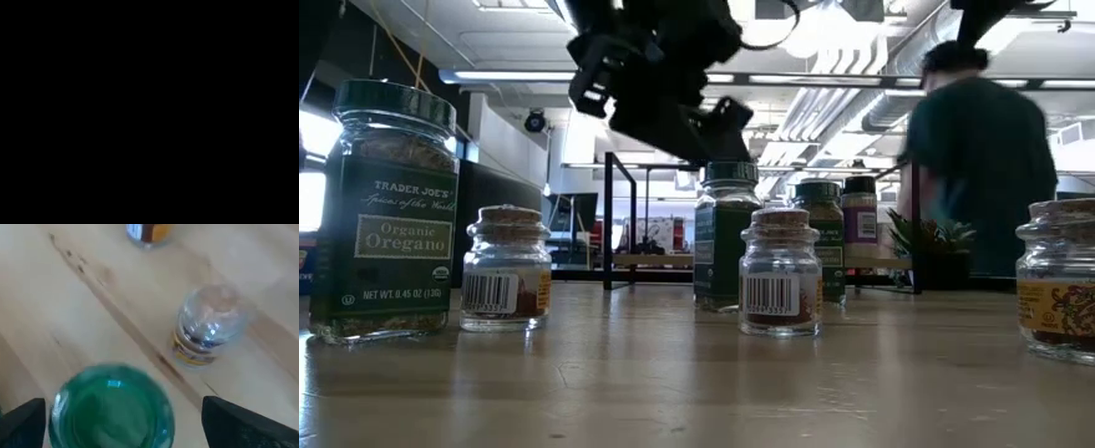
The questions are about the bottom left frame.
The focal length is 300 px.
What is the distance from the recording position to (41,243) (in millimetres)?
271

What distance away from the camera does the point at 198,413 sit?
0.215 meters

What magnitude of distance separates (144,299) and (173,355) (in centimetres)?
5.5

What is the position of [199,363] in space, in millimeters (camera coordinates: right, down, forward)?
(35, 20, 225)

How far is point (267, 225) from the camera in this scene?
306 mm

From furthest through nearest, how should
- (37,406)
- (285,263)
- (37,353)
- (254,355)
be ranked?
(285,263) → (254,355) → (37,353) → (37,406)

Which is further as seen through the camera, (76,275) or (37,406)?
(76,275)

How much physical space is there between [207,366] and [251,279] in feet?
0.303

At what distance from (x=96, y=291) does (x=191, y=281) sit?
83 millimetres

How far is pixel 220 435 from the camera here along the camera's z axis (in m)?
0.096

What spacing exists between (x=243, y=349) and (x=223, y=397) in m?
0.043

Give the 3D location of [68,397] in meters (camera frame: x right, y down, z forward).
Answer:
(-0.029, 0.022, 0.101)

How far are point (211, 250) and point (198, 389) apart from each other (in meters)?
0.134

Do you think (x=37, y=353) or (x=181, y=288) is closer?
(x=37, y=353)

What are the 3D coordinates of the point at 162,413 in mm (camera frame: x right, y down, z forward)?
(4, 27, 104)

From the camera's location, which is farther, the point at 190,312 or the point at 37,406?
the point at 190,312

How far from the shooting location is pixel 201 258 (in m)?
0.280

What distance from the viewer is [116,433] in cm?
9.9

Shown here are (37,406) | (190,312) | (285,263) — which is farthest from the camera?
(285,263)

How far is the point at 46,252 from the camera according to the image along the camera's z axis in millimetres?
266

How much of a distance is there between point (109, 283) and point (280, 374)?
152 mm

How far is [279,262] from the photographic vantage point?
11.27 inches

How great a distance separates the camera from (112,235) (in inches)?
11.13
